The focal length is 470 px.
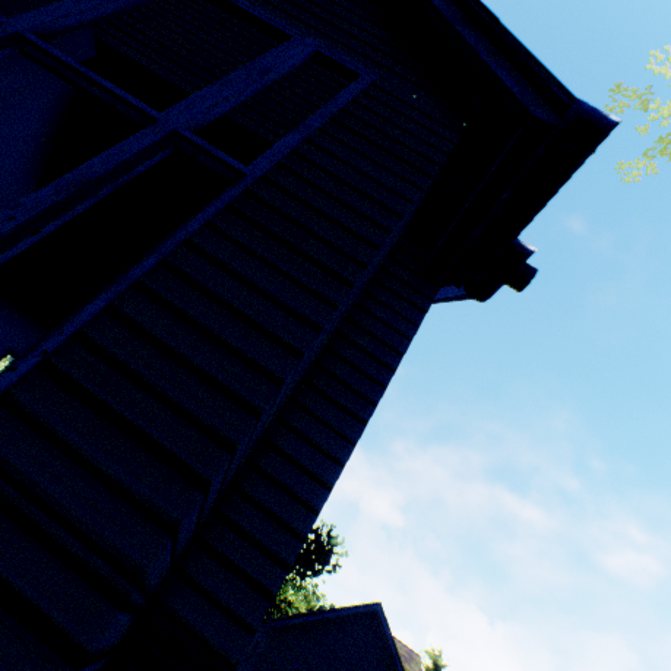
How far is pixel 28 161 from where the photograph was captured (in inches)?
450

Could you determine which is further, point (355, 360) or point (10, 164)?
point (10, 164)

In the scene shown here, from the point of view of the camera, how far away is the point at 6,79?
13.2 feet

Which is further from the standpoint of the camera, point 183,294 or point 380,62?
point 380,62

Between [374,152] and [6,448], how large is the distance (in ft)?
8.35

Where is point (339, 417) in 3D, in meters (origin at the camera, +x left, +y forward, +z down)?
(-0.02, 3.28, 0.54)

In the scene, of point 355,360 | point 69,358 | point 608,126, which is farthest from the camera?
point 355,360

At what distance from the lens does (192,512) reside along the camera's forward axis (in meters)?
1.72

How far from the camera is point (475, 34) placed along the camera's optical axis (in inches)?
125

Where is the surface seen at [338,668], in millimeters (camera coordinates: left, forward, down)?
(-54, 29828, 19251)

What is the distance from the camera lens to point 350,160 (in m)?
2.89

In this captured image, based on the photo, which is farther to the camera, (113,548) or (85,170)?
(85,170)

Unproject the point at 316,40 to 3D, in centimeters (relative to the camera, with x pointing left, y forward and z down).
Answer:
(15, 355, -240)

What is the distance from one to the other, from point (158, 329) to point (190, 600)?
1495 mm

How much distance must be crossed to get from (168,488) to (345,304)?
141 cm

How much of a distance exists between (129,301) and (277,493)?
153 centimetres

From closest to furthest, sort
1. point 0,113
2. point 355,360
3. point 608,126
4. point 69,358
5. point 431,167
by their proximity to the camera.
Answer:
point 69,358, point 608,126, point 431,167, point 355,360, point 0,113

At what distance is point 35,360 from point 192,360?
0.58 metres

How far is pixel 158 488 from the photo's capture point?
1679 mm

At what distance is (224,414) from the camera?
73.8 inches

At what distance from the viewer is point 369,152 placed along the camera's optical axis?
2988mm

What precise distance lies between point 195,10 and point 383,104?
3757 mm

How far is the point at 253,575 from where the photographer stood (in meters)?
2.68
